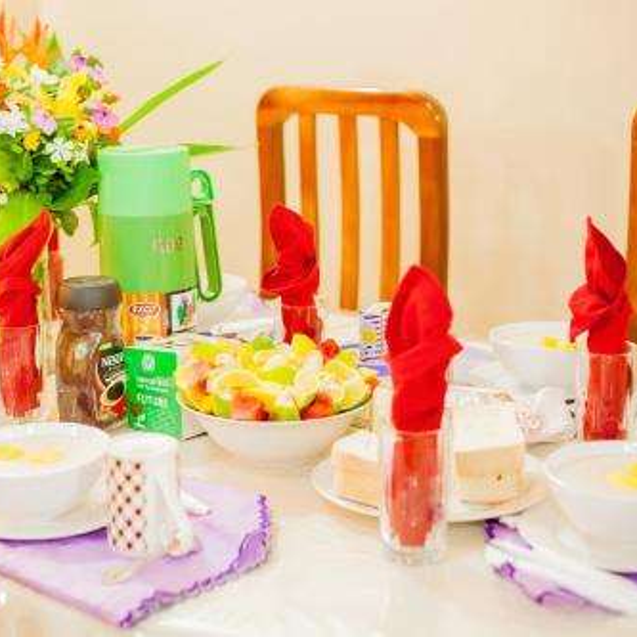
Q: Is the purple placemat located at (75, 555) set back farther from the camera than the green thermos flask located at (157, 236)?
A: Nope
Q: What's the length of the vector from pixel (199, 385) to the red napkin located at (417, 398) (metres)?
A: 0.390 m
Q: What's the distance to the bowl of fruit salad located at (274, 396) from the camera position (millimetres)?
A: 2286 mm
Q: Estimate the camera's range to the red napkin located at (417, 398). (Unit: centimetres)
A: 203.8 cm
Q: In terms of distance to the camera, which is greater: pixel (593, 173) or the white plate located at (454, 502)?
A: Pixel (593, 173)
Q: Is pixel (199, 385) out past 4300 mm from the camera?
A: Nope
